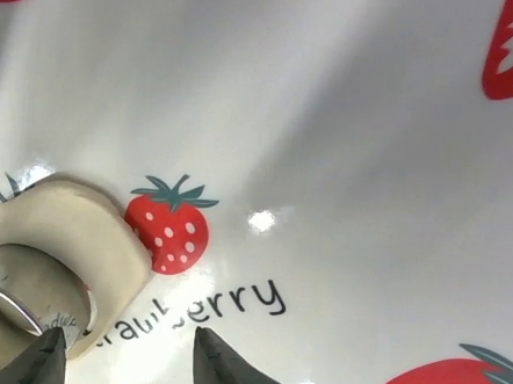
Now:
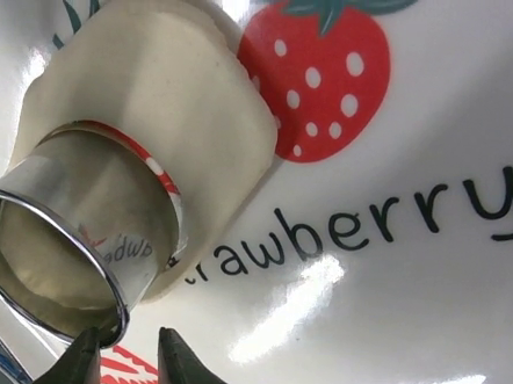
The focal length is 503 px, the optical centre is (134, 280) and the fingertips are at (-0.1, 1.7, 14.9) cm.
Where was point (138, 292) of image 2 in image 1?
[69, 344]
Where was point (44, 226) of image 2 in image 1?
out of view
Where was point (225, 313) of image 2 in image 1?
[125, 363]
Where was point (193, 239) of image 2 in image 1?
[101, 317]
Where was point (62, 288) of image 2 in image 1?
[8, 359]
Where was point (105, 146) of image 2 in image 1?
[35, 261]
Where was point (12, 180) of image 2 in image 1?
out of view
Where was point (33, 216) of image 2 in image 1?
out of view
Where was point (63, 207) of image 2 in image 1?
[8, 286]
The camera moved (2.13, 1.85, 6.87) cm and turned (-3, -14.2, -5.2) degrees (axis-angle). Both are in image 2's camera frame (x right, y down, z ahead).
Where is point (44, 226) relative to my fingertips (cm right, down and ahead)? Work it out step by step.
In image 1: out of view, so can't triangulate
Depth by eye ≈ 15.9 cm
Right of the camera = (x − centre x) × depth ÷ focal length = (44 − 134) × 15.9 ÷ 503 = -2.8 cm
Down from the camera = (y − centre y) × depth ÷ focal length = (226 − 280) × 15.9 ÷ 503 = -1.7 cm
Offset = (right, down, depth) − fingertips = (-2.8, -1.7, 15.9) − (-0.1, 1.7, 14.9) = (-2.7, -3.4, 1.0) cm
If I closed now, would that point be between the fingertips? no
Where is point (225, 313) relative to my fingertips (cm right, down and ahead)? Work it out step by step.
In image 1: (125, 363)
Lens distortion: small
With the camera's turn undone = (125, 363) rotated by (3, 14.2, 5.2) degrees = (245, 342)
Parallax in y = 342 − 313 = 29 px
Pixels from centre = 342 − 280 = 62 px
Depth = (focal length × move down − pixels from centre × move ahead) ÷ parallax = (503 × 1.85 − 62 × 6.87) ÷ 29 = (930.55 − 425.94) ÷ 29 = 504.61 ÷ 29 = 17.4 cm
Right of the camera = (x − centre x) × depth ÷ focal length = (225 − 134) × 17.4 ÷ 503 = 3.1 cm
Down from the camera = (y − centre y) × depth ÷ focal length = (313 − 280) × 17.4 ÷ 503 = 1.1 cm
Offset = (right, down, depth) − fingertips = (3.1, 1.1, 17.4) − (-0.1, 1.7, 14.9) = (3.2, -0.6, 2.5) cm
If I closed now, would that point be between the fingertips? no
